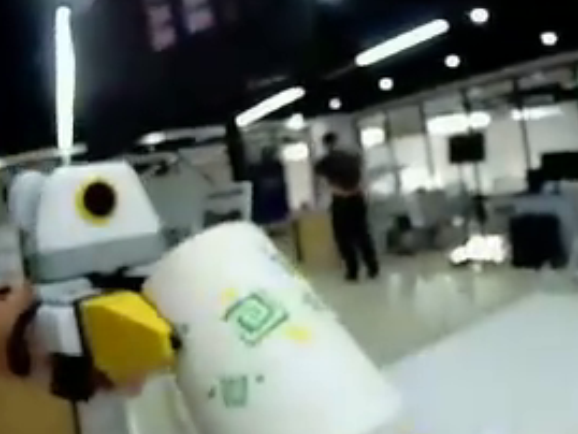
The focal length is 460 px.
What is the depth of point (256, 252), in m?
0.154
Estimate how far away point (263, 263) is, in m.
0.152
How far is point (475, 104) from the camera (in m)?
5.064
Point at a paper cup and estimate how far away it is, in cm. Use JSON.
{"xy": [280, 387], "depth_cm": 12.6}
